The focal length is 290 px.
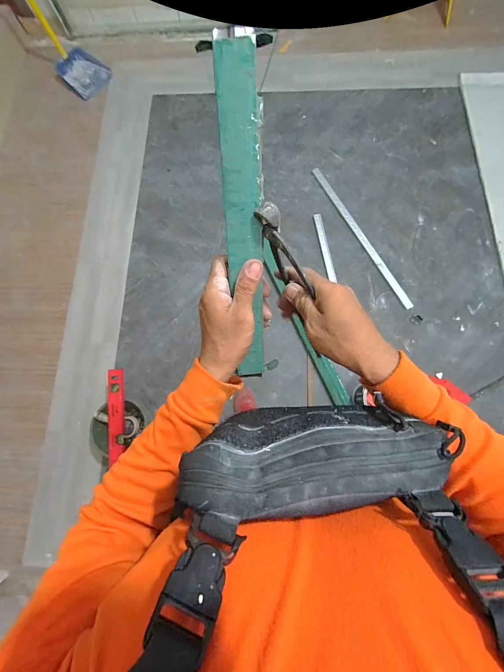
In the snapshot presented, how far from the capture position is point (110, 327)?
1616mm

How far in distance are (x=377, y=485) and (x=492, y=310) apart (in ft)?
5.824

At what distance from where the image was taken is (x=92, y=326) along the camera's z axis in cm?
163.1

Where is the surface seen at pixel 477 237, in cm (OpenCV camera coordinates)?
(128.6, -56.0, 163.1)

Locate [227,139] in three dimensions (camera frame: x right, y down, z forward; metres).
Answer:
(-0.022, -0.181, 0.264)

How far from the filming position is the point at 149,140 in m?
1.953

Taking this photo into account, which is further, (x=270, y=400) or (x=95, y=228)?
(x=95, y=228)

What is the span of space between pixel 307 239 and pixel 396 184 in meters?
0.645

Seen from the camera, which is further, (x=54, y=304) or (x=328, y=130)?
(x=328, y=130)

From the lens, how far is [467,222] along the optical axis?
165.6 centimetres

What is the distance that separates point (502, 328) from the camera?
148.0 centimetres

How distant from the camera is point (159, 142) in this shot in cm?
191.1

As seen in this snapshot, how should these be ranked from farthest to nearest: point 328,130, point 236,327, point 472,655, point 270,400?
point 328,130 → point 270,400 → point 236,327 → point 472,655

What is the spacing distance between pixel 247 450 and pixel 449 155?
238.1 cm

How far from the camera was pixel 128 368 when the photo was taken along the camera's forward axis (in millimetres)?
1585

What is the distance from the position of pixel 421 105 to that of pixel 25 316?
282.3cm

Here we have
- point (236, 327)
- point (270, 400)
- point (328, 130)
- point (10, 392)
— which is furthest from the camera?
point (328, 130)

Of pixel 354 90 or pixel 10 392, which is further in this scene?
pixel 354 90

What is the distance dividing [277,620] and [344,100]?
2620 millimetres

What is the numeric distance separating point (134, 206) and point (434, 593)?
205.7 centimetres

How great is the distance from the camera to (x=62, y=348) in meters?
1.629

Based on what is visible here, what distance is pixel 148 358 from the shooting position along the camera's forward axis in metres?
1.611

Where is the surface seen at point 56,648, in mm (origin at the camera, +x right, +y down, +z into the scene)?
(-121, 193, 177)
